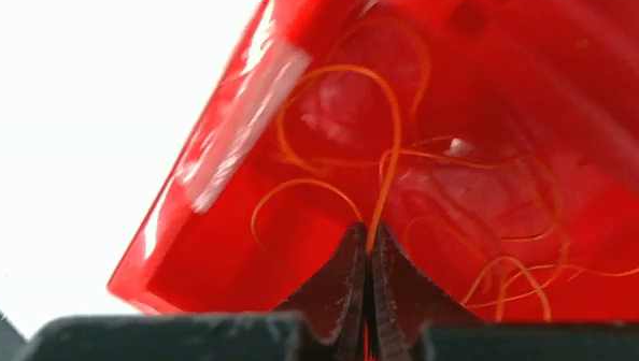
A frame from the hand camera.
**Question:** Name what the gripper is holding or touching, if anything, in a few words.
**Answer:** a thin orange string or cord

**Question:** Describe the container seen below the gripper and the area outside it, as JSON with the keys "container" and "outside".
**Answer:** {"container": "shiny red plastic bin", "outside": "plain white surface"}

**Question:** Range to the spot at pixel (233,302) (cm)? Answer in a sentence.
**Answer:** From the viewpoint of this photo, the spot at pixel (233,302) is 16.8 centimetres away.

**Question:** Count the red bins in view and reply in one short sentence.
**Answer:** There is one red bin in view.

